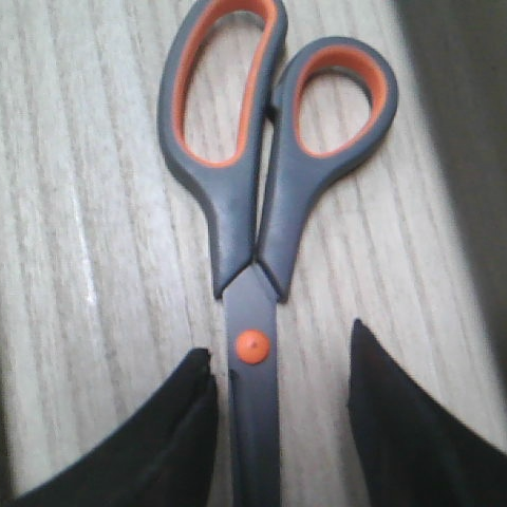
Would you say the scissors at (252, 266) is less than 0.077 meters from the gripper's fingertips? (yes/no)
yes

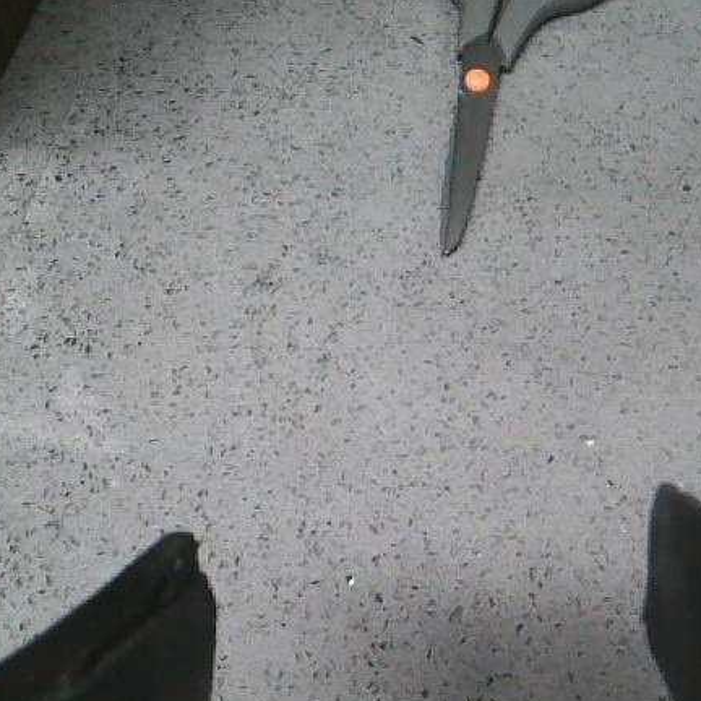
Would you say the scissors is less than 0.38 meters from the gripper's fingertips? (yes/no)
yes

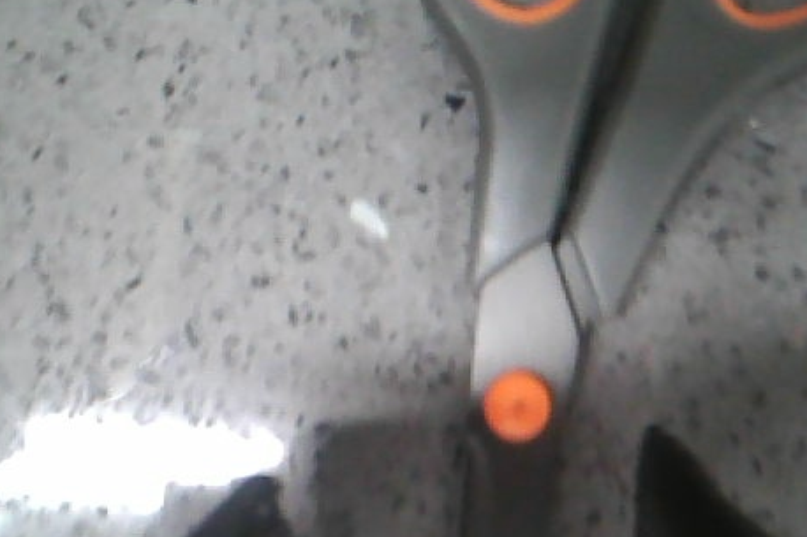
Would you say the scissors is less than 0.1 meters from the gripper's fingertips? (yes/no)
yes

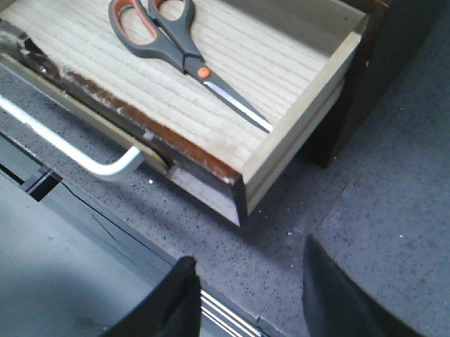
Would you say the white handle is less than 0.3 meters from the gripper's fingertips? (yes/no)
yes

